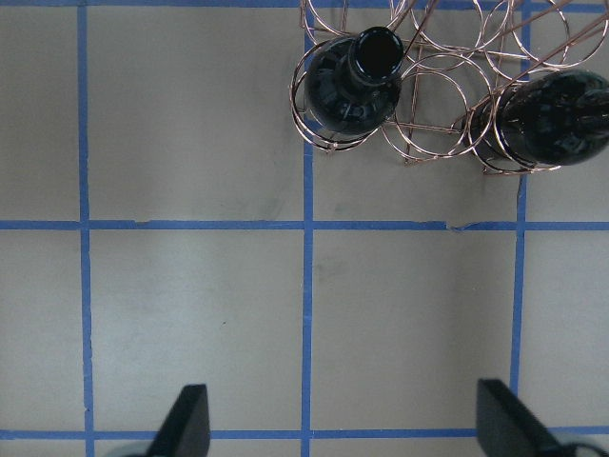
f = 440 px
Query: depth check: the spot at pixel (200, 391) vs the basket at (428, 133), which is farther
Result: The basket at (428, 133).
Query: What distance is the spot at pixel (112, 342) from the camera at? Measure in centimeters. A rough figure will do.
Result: About 49cm.
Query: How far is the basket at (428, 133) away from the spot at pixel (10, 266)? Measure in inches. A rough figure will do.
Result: About 19in.
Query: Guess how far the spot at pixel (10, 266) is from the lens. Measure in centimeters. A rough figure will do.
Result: About 48cm.
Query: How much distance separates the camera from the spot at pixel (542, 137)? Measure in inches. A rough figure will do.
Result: About 13in.
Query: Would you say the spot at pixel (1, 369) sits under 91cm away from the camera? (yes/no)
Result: Yes.
